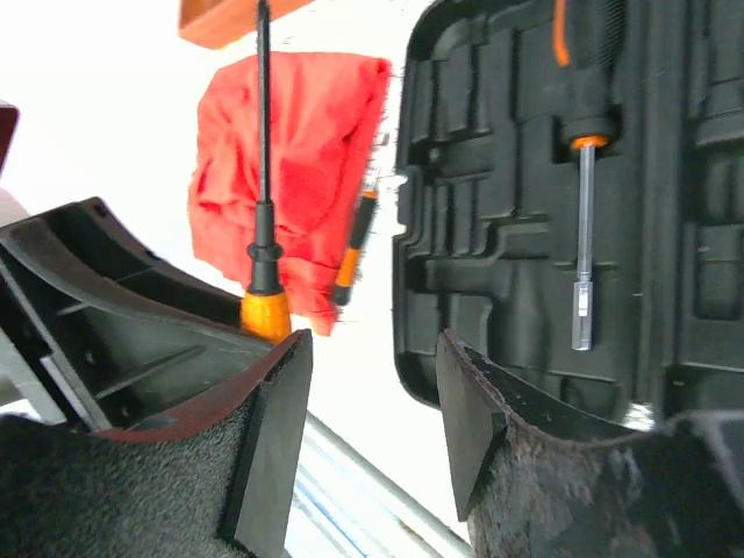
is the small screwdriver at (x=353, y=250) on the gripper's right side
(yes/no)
no
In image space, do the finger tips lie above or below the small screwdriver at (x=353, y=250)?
below
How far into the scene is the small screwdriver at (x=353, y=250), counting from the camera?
0.364 meters
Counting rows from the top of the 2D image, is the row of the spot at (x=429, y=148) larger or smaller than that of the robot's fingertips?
smaller
